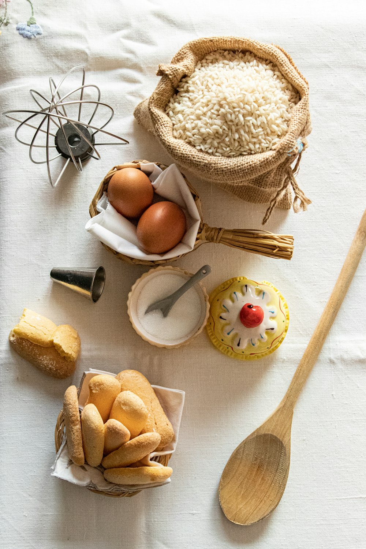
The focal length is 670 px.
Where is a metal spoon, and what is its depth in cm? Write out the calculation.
Location: (178, 292)
Endpoints: (145, 314), (210, 266)
Span in pixels = √((210 − 145)² + (314 − 266)²) = 81 px
Actual span ≈ 9.4 cm
Depth = focal length × actual span / span in pixels = 670 × 9.4 / 81 = 77.8 cm
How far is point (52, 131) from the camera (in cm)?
84.9
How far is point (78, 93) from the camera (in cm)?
86.0
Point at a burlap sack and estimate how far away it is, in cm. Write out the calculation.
Location: (242, 168)
Endpoints: (170, 64), (306, 206)
Span in pixels = √((306 − 170)² + (206 − 64)²) = 197 px
Actual span ≈ 21.9 cm
Depth = focal length × actual span / span in pixels = 670 × 21.9 / 197 = 74.5 cm
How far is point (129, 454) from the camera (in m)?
0.723
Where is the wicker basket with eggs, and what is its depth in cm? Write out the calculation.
Location: (176, 224)
Endpoints: (92, 200), (291, 254)
Span in pixels = √((291 − 92)² + (254 − 200)²) = 206 px
Actual span ≈ 24.0 cm
Depth = focal length × actual span / span in pixels = 670 × 24.0 / 206 = 78.1 cm
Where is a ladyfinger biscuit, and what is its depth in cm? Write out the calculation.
Location: (73, 426)
Endpoints: (70, 386), (77, 464)
Span in pixels = √((77 − 70)² + (464 − 386)²) = 78 px
Actual span ≈ 8.4 cm
Depth = focal length × actual span / span in pixels = 670 × 8.4 / 78 = 72.2 cm
